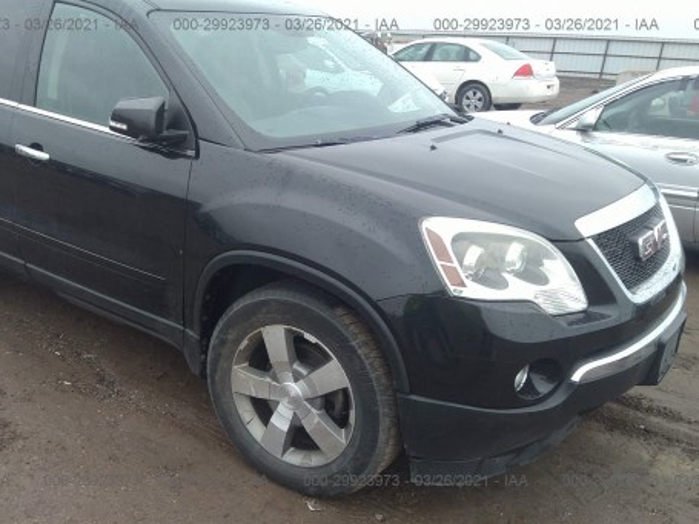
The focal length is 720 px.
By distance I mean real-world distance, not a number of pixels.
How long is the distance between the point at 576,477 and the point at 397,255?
4.48 feet

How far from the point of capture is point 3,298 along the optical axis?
438 centimetres

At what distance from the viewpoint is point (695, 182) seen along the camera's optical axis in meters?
5.27

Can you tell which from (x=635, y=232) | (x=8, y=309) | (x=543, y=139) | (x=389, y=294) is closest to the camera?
(x=389, y=294)

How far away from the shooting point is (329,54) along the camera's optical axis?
3.62 metres

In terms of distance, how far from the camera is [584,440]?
10.7 ft

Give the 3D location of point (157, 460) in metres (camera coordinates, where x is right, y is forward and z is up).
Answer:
(-0.80, 2.92, -0.82)

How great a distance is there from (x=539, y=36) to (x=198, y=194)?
27.5 meters

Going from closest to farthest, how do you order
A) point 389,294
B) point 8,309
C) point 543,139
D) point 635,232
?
point 389,294, point 635,232, point 543,139, point 8,309

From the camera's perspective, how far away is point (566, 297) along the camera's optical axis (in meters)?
2.41

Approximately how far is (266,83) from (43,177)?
1.11m

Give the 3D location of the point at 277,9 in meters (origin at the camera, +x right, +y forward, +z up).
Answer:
(-0.36, 3.65, 1.26)

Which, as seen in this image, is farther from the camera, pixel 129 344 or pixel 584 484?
pixel 129 344

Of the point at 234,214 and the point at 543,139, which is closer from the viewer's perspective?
the point at 234,214

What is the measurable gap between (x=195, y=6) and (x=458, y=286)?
187 centimetres

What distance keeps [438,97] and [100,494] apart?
2666 mm

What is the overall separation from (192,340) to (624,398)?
2.14 m

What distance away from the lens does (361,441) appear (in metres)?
2.54

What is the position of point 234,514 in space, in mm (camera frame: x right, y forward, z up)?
(-432, 2642, -945)

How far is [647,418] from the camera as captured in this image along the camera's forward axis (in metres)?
3.48

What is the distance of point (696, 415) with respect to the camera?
3534 mm

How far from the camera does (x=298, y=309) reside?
2547 millimetres

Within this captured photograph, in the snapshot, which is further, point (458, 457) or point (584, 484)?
point (584, 484)
